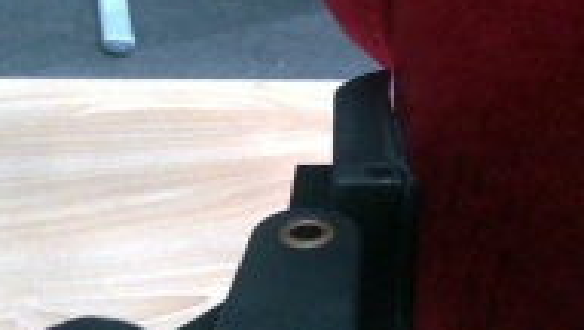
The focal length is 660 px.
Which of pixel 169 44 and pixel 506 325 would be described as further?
pixel 169 44

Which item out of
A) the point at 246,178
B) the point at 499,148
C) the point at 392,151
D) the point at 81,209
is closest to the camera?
the point at 499,148

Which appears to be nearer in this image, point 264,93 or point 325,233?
point 325,233

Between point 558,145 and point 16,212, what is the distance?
37.7 cm

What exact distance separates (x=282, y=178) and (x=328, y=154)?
0.049m

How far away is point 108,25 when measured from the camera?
140.8 centimetres

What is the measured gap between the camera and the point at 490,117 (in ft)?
0.213

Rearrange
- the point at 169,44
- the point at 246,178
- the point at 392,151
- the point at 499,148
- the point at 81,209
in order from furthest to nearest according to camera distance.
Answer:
the point at 169,44
the point at 246,178
the point at 81,209
the point at 392,151
the point at 499,148

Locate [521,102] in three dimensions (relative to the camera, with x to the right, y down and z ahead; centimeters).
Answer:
(2.1, -0.6, 6.0)

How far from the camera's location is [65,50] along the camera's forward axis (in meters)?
1.369

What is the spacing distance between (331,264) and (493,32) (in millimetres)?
29

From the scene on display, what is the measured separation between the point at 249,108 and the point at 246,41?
108.1cm

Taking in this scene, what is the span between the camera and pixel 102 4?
4.766 ft

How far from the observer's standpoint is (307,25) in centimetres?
167.5

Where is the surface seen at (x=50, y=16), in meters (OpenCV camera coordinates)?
(-0.512, -0.318, 1.434)

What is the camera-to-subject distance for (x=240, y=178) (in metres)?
0.450

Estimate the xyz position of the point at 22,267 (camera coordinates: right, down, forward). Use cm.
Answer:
(-14.0, 5.3, 36.5)

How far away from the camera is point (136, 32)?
1.469 metres

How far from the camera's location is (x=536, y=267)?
2.43 inches

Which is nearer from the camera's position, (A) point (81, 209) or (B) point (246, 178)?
(A) point (81, 209)

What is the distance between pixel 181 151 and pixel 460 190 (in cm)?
39.3

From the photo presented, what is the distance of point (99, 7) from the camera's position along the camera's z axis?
145.2 centimetres

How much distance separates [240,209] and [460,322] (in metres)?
0.359
